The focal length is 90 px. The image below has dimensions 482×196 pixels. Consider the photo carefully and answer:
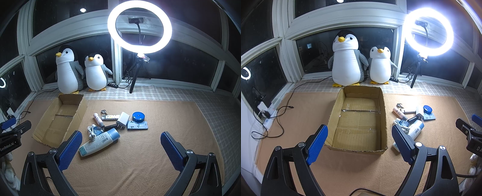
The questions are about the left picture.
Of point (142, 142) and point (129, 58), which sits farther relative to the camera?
point (129, 58)

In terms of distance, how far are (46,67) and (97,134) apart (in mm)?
687

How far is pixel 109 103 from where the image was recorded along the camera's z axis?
0.443 meters

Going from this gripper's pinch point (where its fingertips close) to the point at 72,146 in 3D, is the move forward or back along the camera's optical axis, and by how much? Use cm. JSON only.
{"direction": "back", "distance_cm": 4.8}

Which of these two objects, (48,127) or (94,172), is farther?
(48,127)

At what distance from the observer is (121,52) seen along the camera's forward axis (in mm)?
455

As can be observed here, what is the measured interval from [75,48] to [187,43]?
2.307ft

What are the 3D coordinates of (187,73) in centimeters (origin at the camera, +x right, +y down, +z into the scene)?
(49.1, -23.0, 53.3)

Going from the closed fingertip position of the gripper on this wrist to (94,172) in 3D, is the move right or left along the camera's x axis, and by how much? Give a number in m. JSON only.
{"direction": "left", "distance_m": 0.080}

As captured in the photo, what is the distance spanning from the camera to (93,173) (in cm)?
21.4

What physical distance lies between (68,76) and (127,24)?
1.351 ft

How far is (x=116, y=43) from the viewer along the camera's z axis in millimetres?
399

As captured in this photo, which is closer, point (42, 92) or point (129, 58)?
point (129, 58)

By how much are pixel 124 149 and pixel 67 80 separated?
45.3cm

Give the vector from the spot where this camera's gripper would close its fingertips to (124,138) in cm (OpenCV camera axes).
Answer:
(1.2, 7.9, 17.9)

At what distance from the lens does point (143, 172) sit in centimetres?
21.4

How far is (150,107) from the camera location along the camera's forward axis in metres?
0.418

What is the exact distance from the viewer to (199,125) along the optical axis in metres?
0.315

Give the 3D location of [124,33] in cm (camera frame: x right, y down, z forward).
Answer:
(1.8, -38.4, 39.9)

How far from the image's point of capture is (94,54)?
16.24 inches

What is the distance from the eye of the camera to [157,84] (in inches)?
22.71

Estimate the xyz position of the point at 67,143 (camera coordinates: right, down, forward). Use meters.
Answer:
(-0.055, 0.039, 0.078)

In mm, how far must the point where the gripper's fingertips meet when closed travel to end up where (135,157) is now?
183

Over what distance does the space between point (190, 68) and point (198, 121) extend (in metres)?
0.401

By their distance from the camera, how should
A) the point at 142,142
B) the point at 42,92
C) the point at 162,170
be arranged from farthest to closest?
the point at 42,92 → the point at 142,142 → the point at 162,170

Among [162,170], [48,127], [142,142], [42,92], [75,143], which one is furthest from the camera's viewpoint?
[42,92]

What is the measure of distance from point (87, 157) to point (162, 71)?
0.626 m
